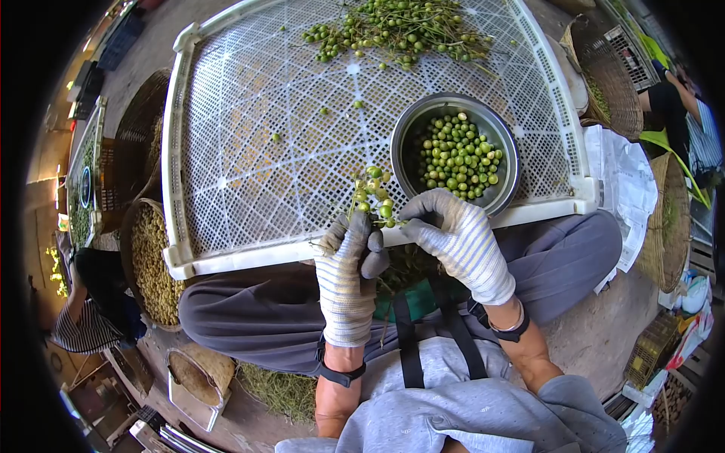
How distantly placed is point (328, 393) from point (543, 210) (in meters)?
0.43

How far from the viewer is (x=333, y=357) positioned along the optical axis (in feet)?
0.86

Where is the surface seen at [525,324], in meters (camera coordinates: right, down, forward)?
(0.212, 0.126, 0.264)

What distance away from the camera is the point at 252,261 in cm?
31.3

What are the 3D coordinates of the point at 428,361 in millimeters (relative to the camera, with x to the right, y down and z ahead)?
(81, 196, 319)

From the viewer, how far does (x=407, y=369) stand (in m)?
0.32

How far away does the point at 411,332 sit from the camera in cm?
37.3

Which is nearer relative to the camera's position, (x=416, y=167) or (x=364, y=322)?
(x=364, y=322)

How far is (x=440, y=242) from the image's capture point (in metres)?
0.22

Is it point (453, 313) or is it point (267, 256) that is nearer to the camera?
point (267, 256)

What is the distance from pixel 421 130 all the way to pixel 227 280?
1.304 feet

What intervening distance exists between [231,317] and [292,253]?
0.15 metres

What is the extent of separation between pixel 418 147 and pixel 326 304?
0.24 meters

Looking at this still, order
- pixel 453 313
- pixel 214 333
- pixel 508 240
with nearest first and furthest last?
pixel 214 333 → pixel 453 313 → pixel 508 240

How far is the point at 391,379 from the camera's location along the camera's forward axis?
31.6cm

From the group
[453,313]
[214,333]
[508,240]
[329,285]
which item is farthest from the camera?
[508,240]

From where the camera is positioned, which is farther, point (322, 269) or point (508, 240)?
point (508, 240)

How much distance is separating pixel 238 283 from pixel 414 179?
0.33 meters

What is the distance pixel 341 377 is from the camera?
263mm

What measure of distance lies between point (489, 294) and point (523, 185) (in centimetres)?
22.5

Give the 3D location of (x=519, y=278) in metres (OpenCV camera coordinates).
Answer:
(0.248, 0.075, 0.346)

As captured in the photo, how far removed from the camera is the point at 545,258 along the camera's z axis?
1.048ft

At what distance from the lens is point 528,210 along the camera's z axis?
0.983 feet
